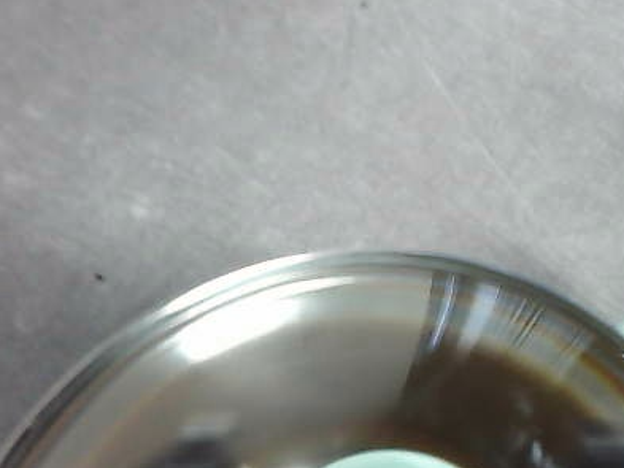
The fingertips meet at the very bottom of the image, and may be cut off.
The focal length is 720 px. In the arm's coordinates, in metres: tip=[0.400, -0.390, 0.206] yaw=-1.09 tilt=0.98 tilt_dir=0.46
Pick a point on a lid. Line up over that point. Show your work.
Lid: at (410, 406)
Spot straight below the gripper: (411, 446)
Offset right in the picture ≈ 0.001 m
Offset up in the picture ≈ 0.025 m
Picture right, in the arm's axes = (cos(yaw), sin(yaw)) = (cos(-1.09), sin(-1.09)) = (0.462, -0.887)
Picture up, in the arm's axes = (-sin(yaw), cos(yaw)) = (0.887, 0.462)
Move = offset right × picture right + offset up × picture up = 0.001 × (0.462, -0.887) + 0.025 × (0.887, 0.462) = (0.023, 0.011) m
New position = tip + move = (0.400, -0.390) + (0.023, 0.011) = (0.423, -0.379) m
Length of the move = √(0.023² + 0.011²) = 0.025 m
Already lined up (within 0.02 m)? 0.025 ≥ 0.02, so no
